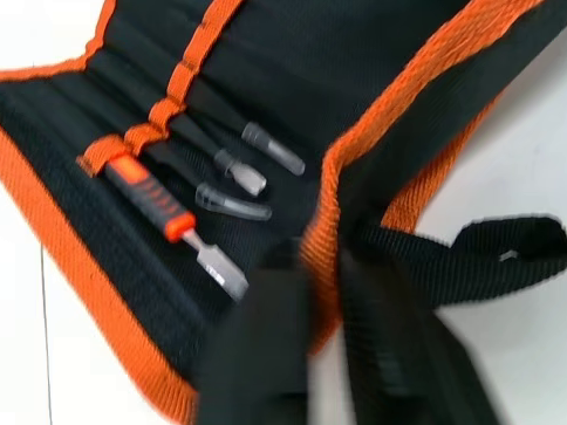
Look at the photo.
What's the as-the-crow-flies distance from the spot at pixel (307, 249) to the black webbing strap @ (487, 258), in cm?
4.0 centimeters
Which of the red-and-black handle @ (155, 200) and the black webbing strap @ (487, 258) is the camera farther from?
The red-and-black handle
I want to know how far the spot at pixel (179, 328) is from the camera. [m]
0.124 meters
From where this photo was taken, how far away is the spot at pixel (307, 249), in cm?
8.8 centimeters
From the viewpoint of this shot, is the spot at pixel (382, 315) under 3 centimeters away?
Nope
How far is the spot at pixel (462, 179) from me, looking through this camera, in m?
0.121 meters
